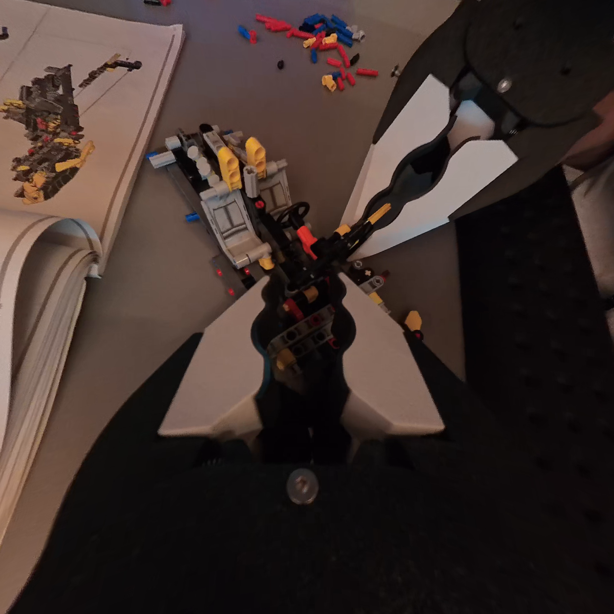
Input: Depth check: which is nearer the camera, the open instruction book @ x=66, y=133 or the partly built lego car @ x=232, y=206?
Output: The partly built lego car is closest.
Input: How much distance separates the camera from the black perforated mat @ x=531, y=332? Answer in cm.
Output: Roughly 16.9 cm from the viewpoint.
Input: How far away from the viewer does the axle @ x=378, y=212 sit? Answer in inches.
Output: Roughly 6.4 in from the viewpoint.
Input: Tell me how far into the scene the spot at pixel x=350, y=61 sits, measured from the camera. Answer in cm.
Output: It's 27.6 cm away.
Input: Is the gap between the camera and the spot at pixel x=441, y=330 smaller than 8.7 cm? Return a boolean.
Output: False
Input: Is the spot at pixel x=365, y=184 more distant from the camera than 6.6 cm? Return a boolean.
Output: True
